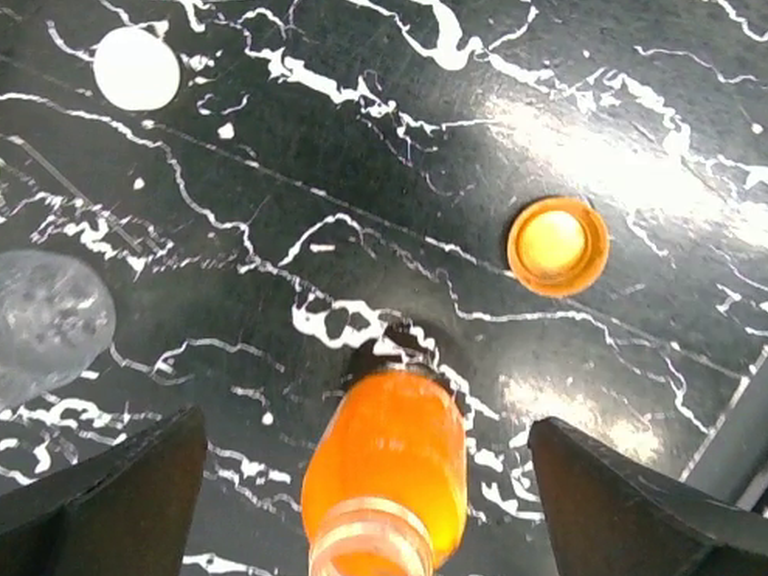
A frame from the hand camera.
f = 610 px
### Which way would a fan aimed from the orange bottle @ (385, 478) at the orange cap @ (557, 238) push the air, right or left as seen by the camera?
Right.

### From the camera's view, which of left or right makes the statement 'the orange bottle @ (385, 478) lies to the ___ of the orange cap @ (557, 238)' true?
Left.

### Ranking the objects by how close they appear to the image's bottom edge, closest first, does the orange bottle @ (385, 478) rank above the orange cap @ (557, 238)?
Yes.

### Sweeping upward from the bottom border of the picture, would the orange cap @ (557, 238) be reached before the orange bottle @ (385, 478)?
No.

